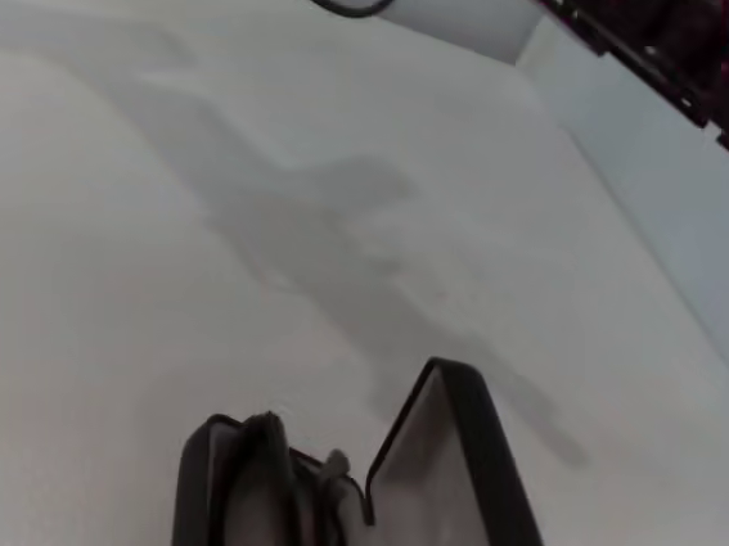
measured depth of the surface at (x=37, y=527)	24cm.
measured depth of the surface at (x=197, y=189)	39cm.
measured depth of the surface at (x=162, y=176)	39cm.
